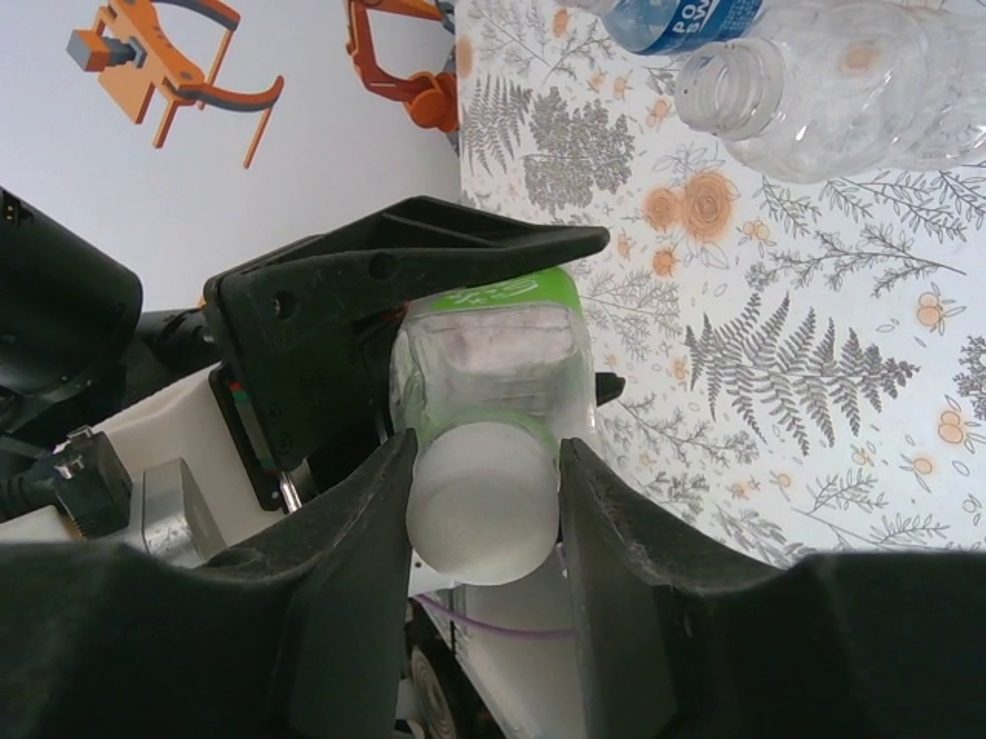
**Question:** left/right distance from the fingertips to the blue label
Report lengths in m.
**Answer:** 0.089 meters to the right

**Question:** How far must I push the gripper forward so the fingertips line up with the blue label, in m?
**Answer:** 0.200 meters

**Question:** Tell me the gap between the fingertips and the white cap at x=484, y=491. Report lengths in m.
**Answer:** 0.024 meters

